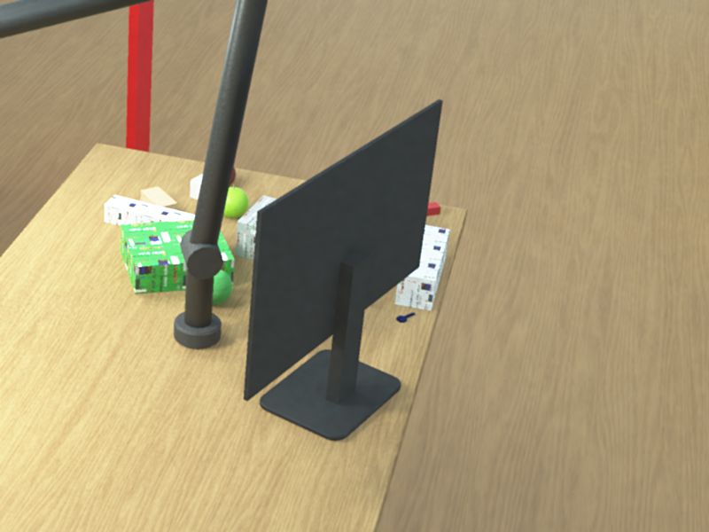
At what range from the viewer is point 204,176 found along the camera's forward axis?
2463mm

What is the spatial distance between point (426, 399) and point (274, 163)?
1.39m

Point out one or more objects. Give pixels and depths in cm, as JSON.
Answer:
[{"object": "box", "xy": [428, 274], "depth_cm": 277.0}]

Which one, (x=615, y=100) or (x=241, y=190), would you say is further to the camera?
(x=615, y=100)

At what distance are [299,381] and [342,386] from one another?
9.5cm

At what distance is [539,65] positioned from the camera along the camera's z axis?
236.81 inches

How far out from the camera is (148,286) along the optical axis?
8.980 feet

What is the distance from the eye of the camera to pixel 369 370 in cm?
257.9

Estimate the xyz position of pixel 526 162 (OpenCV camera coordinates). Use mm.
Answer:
(609, -365, 5212)

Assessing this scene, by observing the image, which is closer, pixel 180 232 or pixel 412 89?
pixel 180 232

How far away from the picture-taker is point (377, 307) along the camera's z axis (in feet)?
9.12

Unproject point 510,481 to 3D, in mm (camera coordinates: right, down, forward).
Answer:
(386, 532, 3636)

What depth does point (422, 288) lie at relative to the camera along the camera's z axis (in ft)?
9.08

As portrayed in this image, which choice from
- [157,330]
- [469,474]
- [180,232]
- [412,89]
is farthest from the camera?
[412,89]

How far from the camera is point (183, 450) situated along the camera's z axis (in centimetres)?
235.0

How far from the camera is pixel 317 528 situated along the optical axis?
7.281 ft

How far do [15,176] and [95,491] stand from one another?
8.796 ft

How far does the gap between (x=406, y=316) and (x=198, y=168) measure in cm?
69.4
